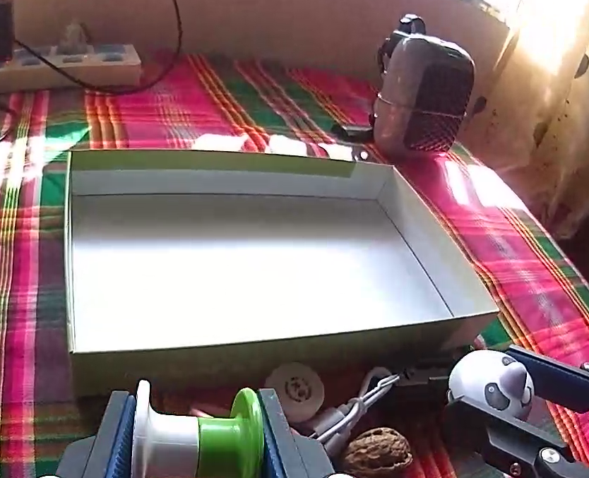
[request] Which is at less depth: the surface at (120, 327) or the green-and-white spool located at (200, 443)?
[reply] the green-and-white spool located at (200, 443)
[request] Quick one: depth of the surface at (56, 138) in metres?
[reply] 0.299 m
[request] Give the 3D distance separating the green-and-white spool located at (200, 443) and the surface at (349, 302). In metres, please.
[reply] 0.175 m
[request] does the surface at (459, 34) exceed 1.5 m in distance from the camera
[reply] no
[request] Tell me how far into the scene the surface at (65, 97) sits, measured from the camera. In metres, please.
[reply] 0.358 m
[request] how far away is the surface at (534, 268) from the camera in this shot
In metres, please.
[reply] 0.389 m
